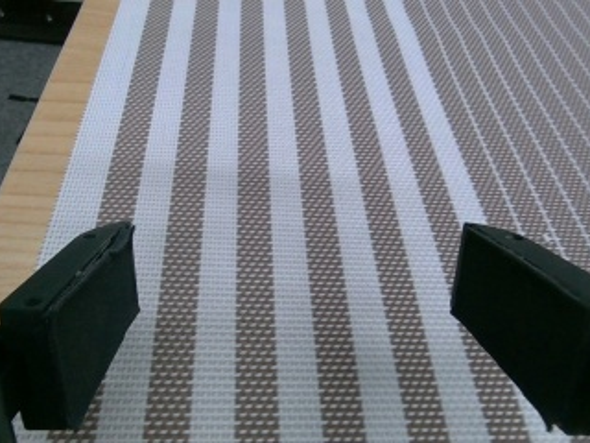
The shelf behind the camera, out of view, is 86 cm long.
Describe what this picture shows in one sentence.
Two black gripper fingers are open above a woven mat with white and grey-brown stripes, with a strip of light wood along its left side.
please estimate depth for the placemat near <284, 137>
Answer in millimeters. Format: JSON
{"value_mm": 157}
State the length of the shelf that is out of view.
86 cm
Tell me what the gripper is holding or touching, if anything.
The gripper isn't holding anything.
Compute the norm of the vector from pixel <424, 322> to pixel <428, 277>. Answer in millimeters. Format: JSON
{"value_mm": 16}
